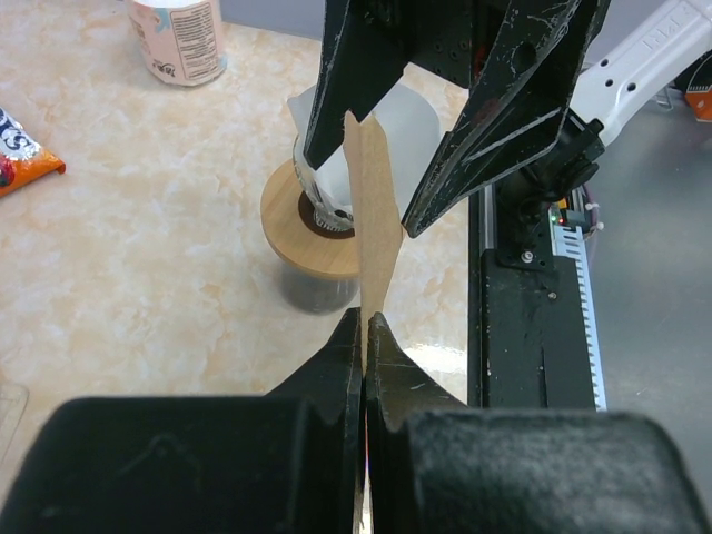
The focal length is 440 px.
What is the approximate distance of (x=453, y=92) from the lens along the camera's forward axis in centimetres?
64.4

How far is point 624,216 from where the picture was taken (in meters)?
0.575

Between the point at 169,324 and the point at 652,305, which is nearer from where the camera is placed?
the point at 169,324

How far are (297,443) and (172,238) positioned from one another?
48.5cm

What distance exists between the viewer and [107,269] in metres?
0.448

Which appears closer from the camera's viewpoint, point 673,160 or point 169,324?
point 169,324

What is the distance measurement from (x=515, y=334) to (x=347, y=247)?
24.3 cm

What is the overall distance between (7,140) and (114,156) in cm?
9.9

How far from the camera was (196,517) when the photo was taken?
0.029 m

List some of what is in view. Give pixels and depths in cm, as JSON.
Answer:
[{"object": "filter", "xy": [414, 125], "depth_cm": 28.5}]

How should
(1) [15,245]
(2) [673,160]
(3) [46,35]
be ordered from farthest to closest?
(2) [673,160]
(3) [46,35]
(1) [15,245]

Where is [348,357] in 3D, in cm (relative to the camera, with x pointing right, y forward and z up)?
(-0.3, 10.1, -2.1)

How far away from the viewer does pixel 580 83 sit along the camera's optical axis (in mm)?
416

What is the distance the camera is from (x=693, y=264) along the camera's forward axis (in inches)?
21.78

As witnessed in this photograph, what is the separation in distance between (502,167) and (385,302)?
11.61 inches

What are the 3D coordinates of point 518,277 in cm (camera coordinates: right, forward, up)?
(18.3, 50.6, -1.2)

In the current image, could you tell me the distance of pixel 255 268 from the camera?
472 millimetres

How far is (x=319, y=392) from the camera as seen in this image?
81 mm
